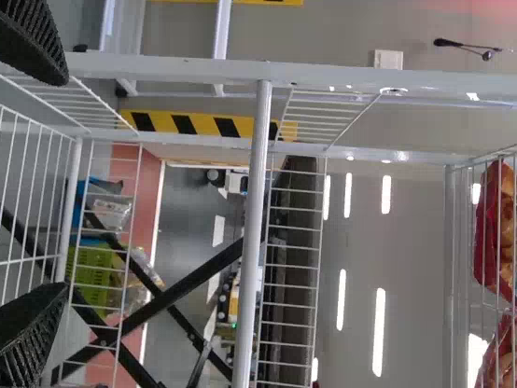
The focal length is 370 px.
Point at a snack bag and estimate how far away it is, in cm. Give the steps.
Location: (486, 214)
Opposite edges: (493, 291), (495, 161)
Size in the image = sqrt((495 - 493)**2 + (291 - 161)**2) = 130 px
Physical size ~ 14.7 cm
Depth = focal length * physical size / size in the image = 370 * 14.7 / 130 = 41.8 cm
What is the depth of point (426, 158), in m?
0.507
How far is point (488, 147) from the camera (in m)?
1.437
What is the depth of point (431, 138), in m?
1.472
